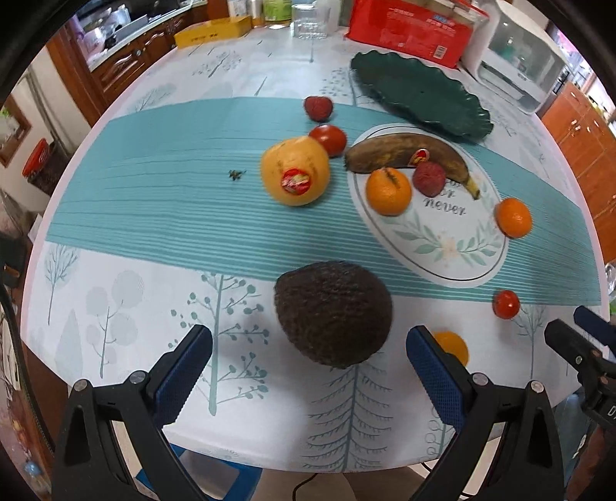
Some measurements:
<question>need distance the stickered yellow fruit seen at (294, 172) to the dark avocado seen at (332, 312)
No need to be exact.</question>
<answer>94 millimetres.</answer>
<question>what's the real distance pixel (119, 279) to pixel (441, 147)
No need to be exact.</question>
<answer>335 millimetres.</answer>
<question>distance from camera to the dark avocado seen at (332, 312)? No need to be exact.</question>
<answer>114 millimetres.</answer>
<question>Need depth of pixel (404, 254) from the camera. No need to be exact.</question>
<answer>184 millimetres.</answer>
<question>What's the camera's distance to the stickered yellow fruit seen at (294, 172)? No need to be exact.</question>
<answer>149 millimetres.</answer>
